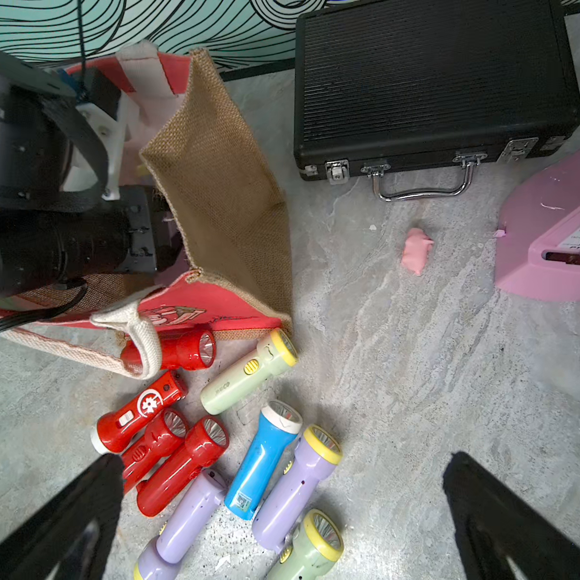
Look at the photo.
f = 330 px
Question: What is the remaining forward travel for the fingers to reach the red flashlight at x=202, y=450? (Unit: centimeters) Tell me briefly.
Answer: Around 18.8 centimeters forward.

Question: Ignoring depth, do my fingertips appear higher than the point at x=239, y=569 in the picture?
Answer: Yes.

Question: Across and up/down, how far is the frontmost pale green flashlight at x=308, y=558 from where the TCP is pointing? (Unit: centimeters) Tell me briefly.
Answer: Roughly 3.1 centimeters right and 27.4 centimeters down.

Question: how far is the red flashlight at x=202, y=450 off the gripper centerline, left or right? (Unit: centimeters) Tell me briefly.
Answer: Just about 8.4 centimeters left.

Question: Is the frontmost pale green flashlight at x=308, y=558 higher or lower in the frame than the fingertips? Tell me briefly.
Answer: In the frame, the frontmost pale green flashlight at x=308, y=558 appears lower than the fingertips.

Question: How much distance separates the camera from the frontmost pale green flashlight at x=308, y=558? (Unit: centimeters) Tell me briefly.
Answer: It's 31.6 centimeters away.

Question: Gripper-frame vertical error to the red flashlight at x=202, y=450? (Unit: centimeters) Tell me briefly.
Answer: The gripper should go 23.0 centimeters down.

